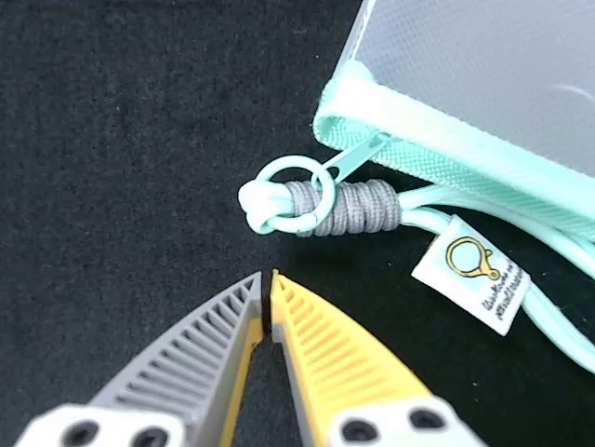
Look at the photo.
Is the small white tag located at 473,274 nearer the camera than the spot at 40,98, or is it the reverse? Reply in plain English.
The small white tag located at 473,274 is nearer.
how far away is the spot at 137,154 from the camera in this shot
Reply in plain English.
That's 5.7 inches.
the spot at 458,132 or the spot at 250,93 nearer to camera
Reply in plain English.
The spot at 458,132 is nearer.
the depth at the spot at 38,110? Reply in plain English.
5.8 inches from the camera.
Camera-to-spot at 593,158 range? Reply in plain English.
Depth: 5.4 inches.
Estimate how far from the lens the spot at 151,383 is. Reply in plain English.
It's about 3.3 inches away.
Judging from the image, how far is the spot at 38,110 from the small white tag located at 473,274? Reply in plain English.
Somewhere around 6.0 inches.
